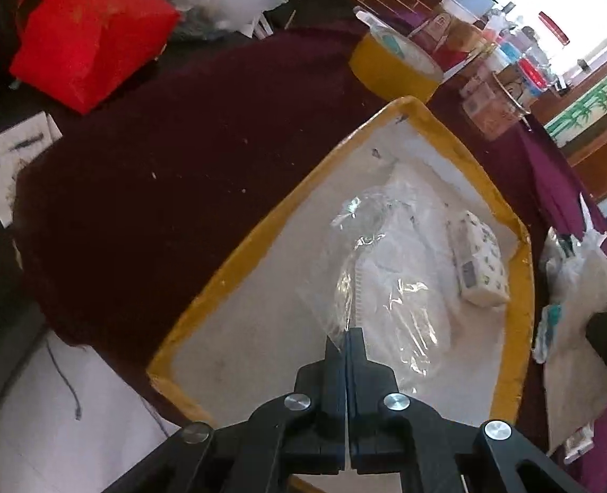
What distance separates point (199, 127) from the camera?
20.1 cm, roughly.

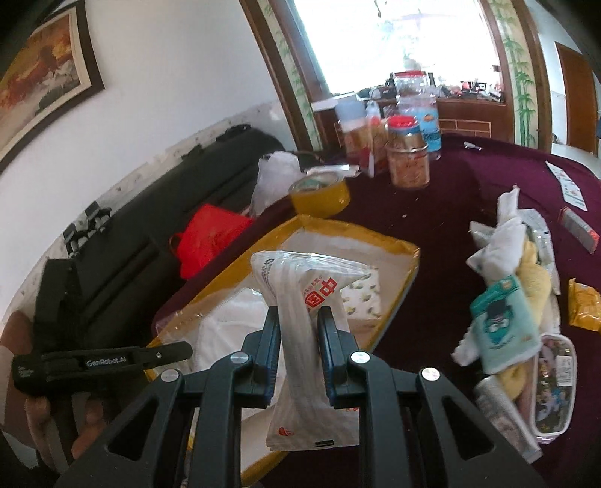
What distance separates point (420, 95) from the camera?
38.5 cm, roughly.

